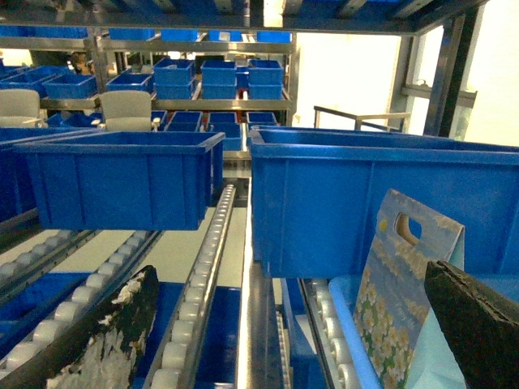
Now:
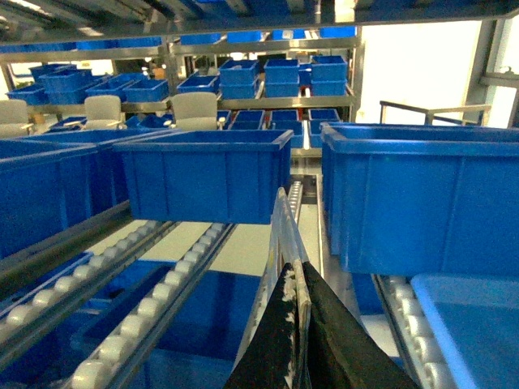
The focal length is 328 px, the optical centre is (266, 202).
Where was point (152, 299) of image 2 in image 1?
[53, 321]
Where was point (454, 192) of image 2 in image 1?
[367, 195]
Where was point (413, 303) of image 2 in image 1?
[330, 305]
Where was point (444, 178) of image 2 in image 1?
[358, 182]
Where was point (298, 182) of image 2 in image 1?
[230, 186]
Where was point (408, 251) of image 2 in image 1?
[327, 254]
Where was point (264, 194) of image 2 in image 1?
[191, 198]
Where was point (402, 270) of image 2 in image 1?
[323, 272]
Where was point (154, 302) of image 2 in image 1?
[55, 324]
